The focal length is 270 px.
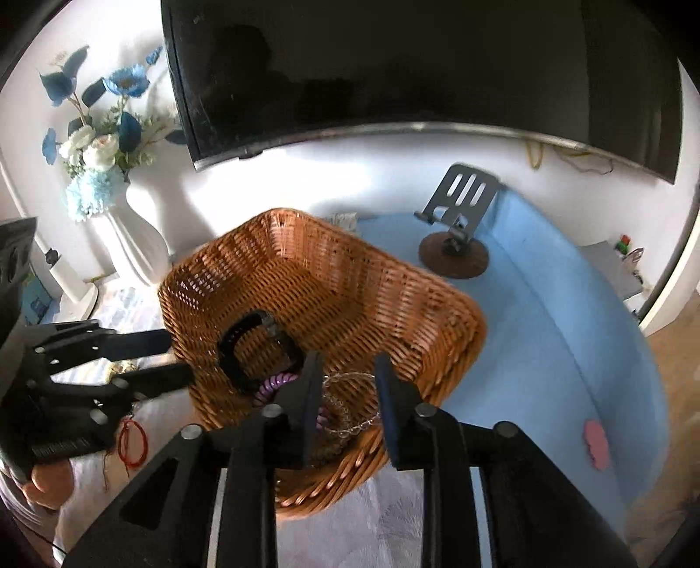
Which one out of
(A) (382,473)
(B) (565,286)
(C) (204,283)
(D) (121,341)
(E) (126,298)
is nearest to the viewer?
(D) (121,341)

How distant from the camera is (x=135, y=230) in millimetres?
288

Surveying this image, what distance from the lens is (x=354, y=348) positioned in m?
0.233

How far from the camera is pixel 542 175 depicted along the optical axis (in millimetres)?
362

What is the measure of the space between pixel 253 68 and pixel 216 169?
0.193 meters

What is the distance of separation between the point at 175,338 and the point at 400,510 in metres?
0.225

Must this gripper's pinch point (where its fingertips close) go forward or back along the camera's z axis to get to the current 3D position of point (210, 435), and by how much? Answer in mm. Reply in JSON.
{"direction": "back", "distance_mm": 60}

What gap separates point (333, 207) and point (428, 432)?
0.372m

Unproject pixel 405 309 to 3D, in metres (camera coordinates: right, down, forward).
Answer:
(0.048, 0.017, 0.227)

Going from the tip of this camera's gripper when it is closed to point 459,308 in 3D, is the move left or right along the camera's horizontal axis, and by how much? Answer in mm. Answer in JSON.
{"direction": "right", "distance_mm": 78}

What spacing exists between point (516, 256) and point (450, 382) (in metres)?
0.238

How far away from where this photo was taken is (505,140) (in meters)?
0.325

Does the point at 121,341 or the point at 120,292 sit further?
the point at 120,292

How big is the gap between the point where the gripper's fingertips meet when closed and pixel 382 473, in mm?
107

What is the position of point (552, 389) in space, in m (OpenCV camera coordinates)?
(0.188, 0.092, 0.185)

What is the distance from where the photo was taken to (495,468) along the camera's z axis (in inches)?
2.20

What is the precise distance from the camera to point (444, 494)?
0.045m

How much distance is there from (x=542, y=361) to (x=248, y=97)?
379 millimetres

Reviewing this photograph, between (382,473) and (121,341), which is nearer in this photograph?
(121,341)

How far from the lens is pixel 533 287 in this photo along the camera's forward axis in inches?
10.57

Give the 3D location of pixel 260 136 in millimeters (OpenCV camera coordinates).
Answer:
(-87, -150, 222)

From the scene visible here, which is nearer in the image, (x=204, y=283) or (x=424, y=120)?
(x=424, y=120)

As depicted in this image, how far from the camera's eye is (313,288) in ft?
0.958

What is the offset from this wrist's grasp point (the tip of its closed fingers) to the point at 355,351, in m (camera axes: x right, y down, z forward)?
(0.003, 0.017, 0.102)

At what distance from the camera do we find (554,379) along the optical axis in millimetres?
191

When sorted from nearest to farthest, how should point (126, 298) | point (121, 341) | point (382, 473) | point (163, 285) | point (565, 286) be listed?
point (121, 341)
point (382, 473)
point (565, 286)
point (163, 285)
point (126, 298)

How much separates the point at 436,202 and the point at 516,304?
14.9 centimetres
